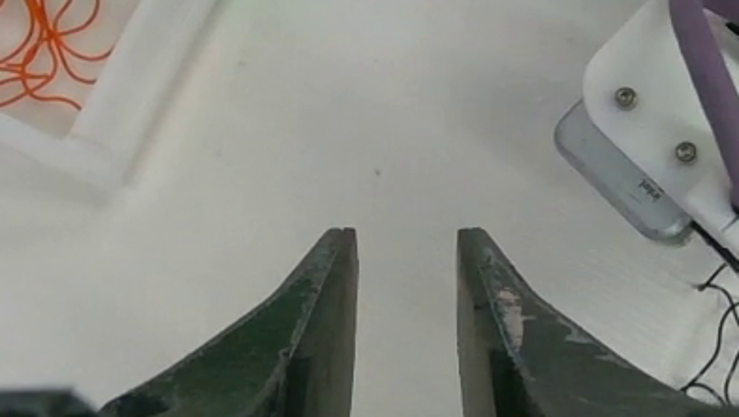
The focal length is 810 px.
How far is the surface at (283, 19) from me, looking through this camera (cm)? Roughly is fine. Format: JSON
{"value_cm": 38}

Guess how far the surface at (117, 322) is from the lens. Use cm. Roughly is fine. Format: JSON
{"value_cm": 37}

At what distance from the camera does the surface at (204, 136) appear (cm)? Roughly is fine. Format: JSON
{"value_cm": 38}

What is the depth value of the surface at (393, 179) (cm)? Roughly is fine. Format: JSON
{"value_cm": 37}

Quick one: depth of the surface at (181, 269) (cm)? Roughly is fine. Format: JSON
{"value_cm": 37}

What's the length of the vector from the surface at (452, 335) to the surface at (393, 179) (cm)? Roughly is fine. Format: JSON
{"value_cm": 7}

